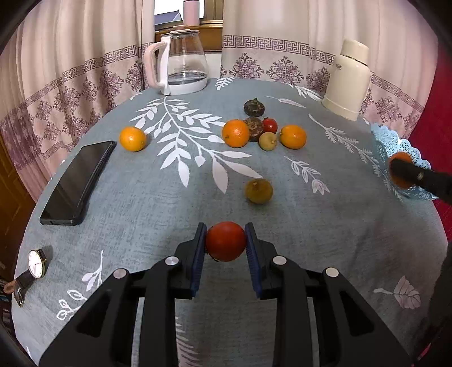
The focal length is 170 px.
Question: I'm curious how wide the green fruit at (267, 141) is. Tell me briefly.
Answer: Probably around 1.1 inches.

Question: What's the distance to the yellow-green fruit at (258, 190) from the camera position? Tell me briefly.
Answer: Roughly 6.5 inches from the viewpoint.

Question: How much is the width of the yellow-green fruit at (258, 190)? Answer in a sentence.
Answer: I'd say 1.1 inches.

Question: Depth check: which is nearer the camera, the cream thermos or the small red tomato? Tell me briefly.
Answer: The small red tomato, by the look of it.

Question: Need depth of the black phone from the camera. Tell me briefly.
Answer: Estimated at 6.7 inches.

